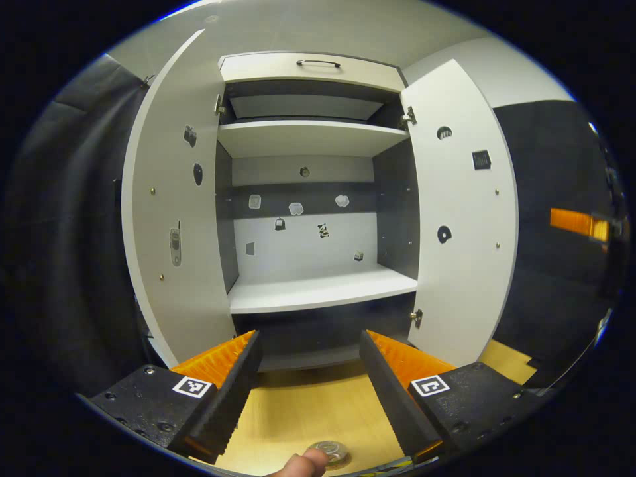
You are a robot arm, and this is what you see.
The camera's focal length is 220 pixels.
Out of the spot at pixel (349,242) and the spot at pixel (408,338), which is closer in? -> The spot at pixel (408,338).
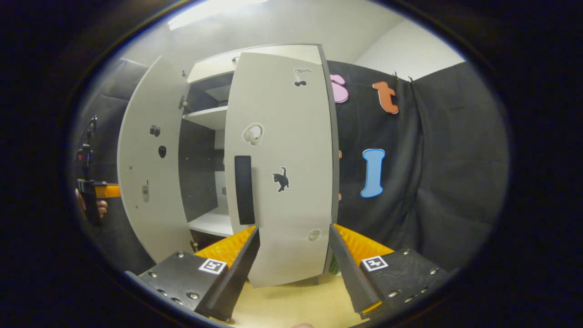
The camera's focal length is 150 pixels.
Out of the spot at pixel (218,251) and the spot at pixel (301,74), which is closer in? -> The spot at pixel (218,251).
